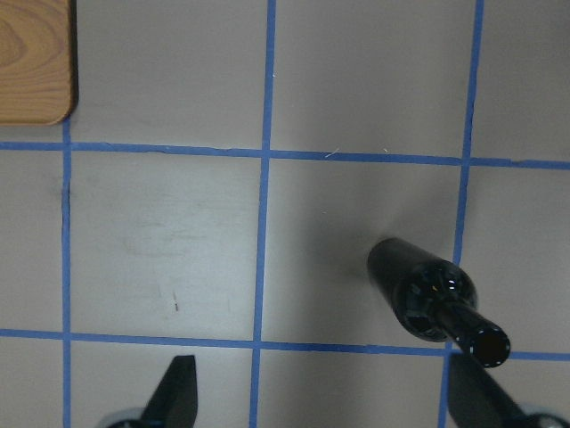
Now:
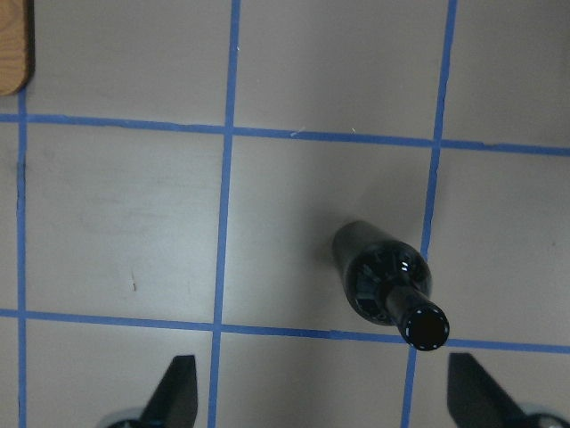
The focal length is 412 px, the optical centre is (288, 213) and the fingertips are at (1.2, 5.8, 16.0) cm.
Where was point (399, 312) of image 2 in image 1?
[459, 331]
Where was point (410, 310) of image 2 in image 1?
[472, 330]
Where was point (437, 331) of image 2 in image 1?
[500, 349]
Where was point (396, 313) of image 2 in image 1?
[454, 331]
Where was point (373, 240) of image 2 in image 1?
[416, 259]
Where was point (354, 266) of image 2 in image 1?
[403, 285]
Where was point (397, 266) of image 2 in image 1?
[445, 284]
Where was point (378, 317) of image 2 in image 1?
[427, 333]
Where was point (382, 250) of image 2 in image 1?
[428, 269]
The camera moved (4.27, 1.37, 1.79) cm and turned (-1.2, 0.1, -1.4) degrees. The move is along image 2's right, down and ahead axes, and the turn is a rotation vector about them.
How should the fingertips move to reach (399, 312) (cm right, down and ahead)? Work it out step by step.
In image 1: (459, 331)
Lens distortion: small
With the camera's turn undone = (459, 331) rotated by (1.2, -0.1, 1.4) degrees = (454, 326)
Disparity in x = 454 − 399 = 55 px
Pixels from centre = 454 − 288 = 166 px
Depth = (focal length × move right − pixels from centre × move ahead) / disparity = (412 × 4.27 − 166 × 1.79) / 55 = (1759.24 − 297.14) / 55 = 1462.1 / 55 = 26.6 cm
Right of the camera = (x − centre x) × depth / focal length = (399 − 288) × 26.6 / 412 = 7.2 cm
Down from the camera = (y − centre y) × depth / focal length = (312 − 213) × 26.6 / 412 = 6.4 cm
Offset = (right, down, depth) − fingertips = (7.2, 6.4, 26.6) − (1.2, 5.8, 16.0) = (6.0, 0.6, 10.6) cm
If I closed now, would that point be between the fingertips? no
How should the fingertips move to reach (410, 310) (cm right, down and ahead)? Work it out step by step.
In image 1: (472, 330)
Lens distortion: small
With the camera's turn undone = (472, 330) rotated by (1.2, -0.1, 1.4) degrees = (467, 325)
Disparity in x = 467 − 410 = 57 px
Pixels from centre = 467 − 288 = 179 px
Depth = (focal length × move right − pixels from centre × move ahead) / disparity = (412 × 4.27 − 179 × 1.79) / 57 = (1759.24 − 320.41) / 57 = 1438.83 / 57 = 25.2 cm
Right of the camera = (x − centre x) × depth / focal length = (410 − 288) × 25.2 / 412 = 7.5 cm
Down from the camera = (y − centre y) × depth / focal length = (310 − 213) × 25.2 / 412 = 5.9 cm
Offset = (right, down, depth) − fingertips = (7.5, 5.9, 25.2) − (1.2, 5.8, 16.0) = (6.3, 0.1, 9.2) cm
If I closed now, would that point be between the fingertips? no
